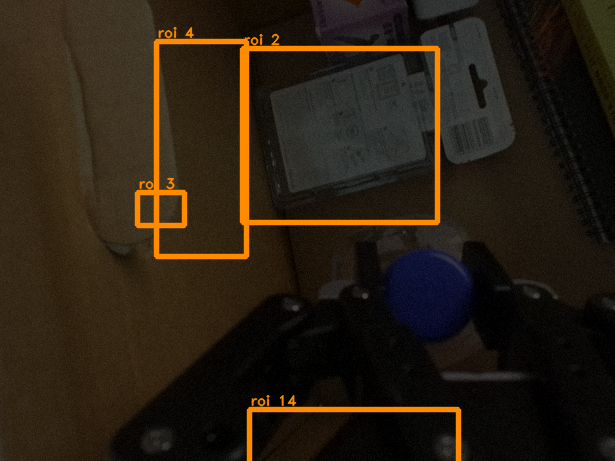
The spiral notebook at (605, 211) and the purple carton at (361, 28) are 20.2 cm apart.
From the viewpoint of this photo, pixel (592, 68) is 29.6 cm away.
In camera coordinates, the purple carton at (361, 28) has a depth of 31.5 cm.
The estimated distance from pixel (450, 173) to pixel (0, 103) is 27.0 cm.
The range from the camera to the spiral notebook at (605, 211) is 29.6 cm.
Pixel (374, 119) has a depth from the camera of 33.2 cm.
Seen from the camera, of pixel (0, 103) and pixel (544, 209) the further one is pixel (544, 209).
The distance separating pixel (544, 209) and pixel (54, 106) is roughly 29.0 cm.
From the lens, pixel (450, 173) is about 33.2 cm away.
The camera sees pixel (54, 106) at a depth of 16.2 cm.
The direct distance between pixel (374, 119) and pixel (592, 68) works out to 14.6 cm.
